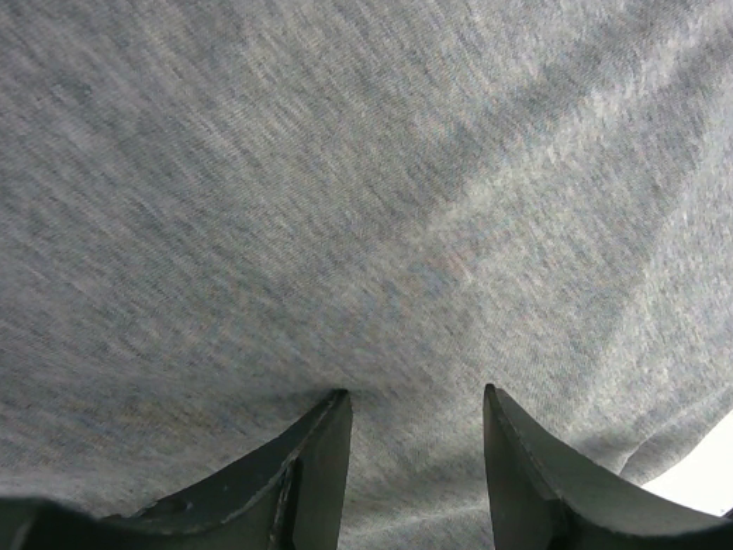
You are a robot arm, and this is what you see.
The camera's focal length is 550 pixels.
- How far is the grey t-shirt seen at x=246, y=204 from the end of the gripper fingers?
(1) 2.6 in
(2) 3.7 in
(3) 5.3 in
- (1)
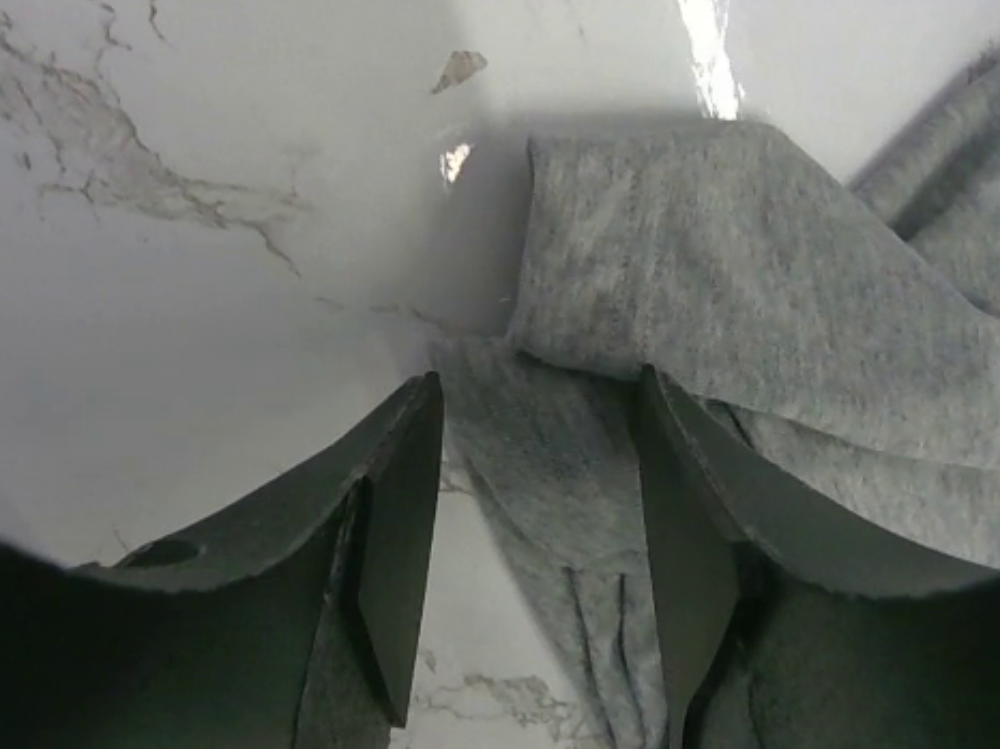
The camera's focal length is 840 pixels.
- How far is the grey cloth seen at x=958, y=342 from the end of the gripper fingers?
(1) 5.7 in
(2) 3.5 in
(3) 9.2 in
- (2)
